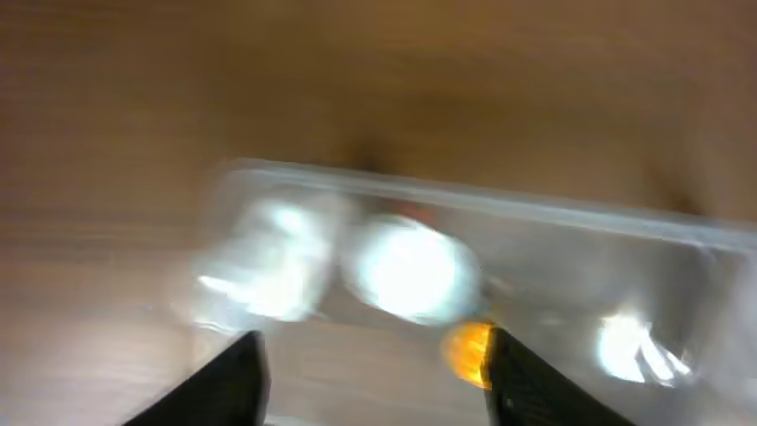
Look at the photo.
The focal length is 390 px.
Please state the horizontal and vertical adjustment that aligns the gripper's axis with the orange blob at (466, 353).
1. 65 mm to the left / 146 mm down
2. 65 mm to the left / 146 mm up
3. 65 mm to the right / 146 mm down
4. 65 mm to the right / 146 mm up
3.
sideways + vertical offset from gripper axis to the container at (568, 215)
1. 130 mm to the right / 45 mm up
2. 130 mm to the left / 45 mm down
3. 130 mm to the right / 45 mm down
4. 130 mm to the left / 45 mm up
3.
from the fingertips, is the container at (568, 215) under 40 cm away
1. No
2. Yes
2.
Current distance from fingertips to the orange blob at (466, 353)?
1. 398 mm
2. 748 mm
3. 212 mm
3.
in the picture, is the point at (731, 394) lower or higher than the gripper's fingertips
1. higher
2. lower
2.
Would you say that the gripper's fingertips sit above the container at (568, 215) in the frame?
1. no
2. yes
1.
